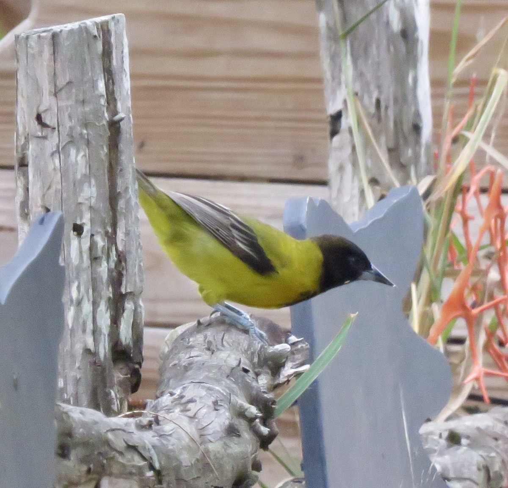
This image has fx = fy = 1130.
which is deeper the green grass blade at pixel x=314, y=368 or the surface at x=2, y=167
The surface at x=2, y=167.

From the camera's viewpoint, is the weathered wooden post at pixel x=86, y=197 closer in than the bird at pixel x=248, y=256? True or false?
True.

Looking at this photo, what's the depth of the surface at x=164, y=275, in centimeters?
Around 97.7 centimeters.

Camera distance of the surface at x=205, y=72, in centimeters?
Around 93.6 centimeters.

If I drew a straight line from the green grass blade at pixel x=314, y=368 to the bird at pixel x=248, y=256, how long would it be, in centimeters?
Around 27.4 centimeters.

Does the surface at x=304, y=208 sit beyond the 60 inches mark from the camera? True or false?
False.

